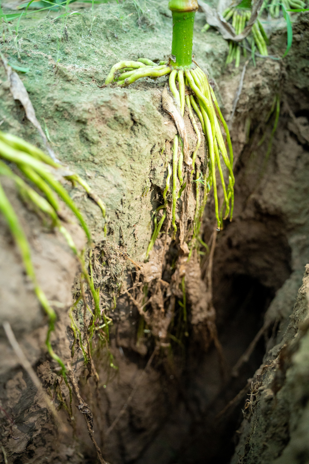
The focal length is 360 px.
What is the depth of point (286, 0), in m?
0.559
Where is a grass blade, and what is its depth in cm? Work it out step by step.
Location: (288, 30)
Endpoints: (281, 4), (286, 55)
Size in the image = sqrt((286 - 281)^2 + (55 - 4)^2) = 51 px
Real size: about 7.5 cm
Depth = focal length * real size / size in the image = 360 * 7.5 / 51 = 52.9 cm
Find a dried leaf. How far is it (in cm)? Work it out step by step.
Location: (179, 123)
Endpoints: (165, 86), (192, 169)
Size in the image = sqrt((192 - 165)^2 + (169 - 86)^2) = 87 px
Real size: about 10.0 cm
Depth = focal length * real size / size in the image = 360 * 10.0 / 87 = 41.4 cm
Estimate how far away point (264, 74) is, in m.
0.541
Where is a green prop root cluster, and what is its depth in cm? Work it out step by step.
Location: (239, 27)
Endpoints: (233, 7), (253, 53)
Size in the image = sqrt((253 - 233)^2 + (53 - 7)^2) = 50 px
Real size: about 7.6 cm
Depth = focal length * real size / size in the image = 360 * 7.6 / 50 = 54.7 cm
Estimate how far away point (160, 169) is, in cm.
41.7
